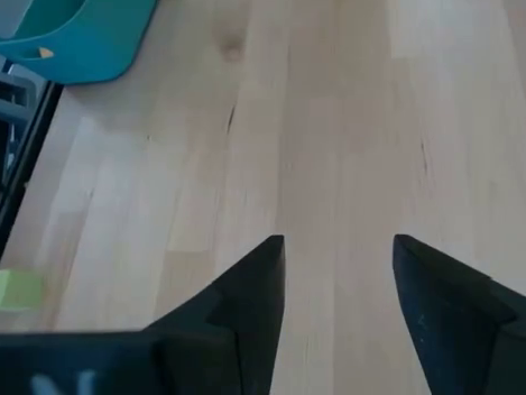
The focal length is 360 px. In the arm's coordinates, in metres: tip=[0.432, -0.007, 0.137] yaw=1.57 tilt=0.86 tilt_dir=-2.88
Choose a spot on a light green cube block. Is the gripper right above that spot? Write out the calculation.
Light green cube block: at (10, 292)
Going straight down, the gripper lands at: (388, 315)
Gap right in the image ≈ -0.300 m
Gap up in the image ≈ 0.023 m
Image right, in the arm's axes = (cos(yaw), sin(yaw)) = (cos(1.57), sin(1.57)) = (0.001, 1.000)
Image up, in the arm's axes = (-sin(yaw), cos(yaw)) = (-1.000, 0.001)
Move = gap right * image right + gap up * image up = -0.300 * (0.001, 1.000) + 0.023 * (-1.000, 0.001) = (-0.023, -0.300) m
New position = tip + move = (0.432, -0.007) + (-0.023, -0.300) = (0.409, -0.307) m
Distance to move = sqrt((-0.023)^2 + (-0.300)^2) = 0.301 m
Lined up (within 0.02 m)? 0.301 >= 0.02, so no
